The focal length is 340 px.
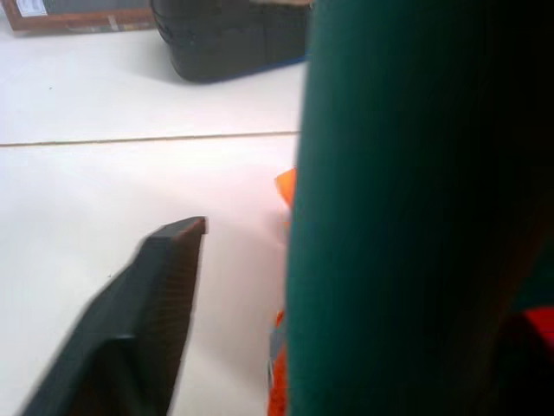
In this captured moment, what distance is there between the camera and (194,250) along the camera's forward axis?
3.38 inches

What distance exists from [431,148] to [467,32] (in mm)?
14

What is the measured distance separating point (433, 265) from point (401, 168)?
14mm

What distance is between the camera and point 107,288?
7.1cm

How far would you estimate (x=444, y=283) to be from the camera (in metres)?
0.05

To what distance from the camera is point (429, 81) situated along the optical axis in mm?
41

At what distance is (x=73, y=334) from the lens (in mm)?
63

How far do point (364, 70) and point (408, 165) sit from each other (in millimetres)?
14

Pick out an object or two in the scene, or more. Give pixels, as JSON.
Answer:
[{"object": "teal panel", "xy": [415, 217]}]

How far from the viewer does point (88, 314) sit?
65mm

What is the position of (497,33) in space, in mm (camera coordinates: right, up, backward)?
(26, 20, -39)

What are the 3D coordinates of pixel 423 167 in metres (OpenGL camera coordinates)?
(0.020, 0.005, -0.044)

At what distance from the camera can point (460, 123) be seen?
0.04 m

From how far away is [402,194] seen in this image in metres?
0.04
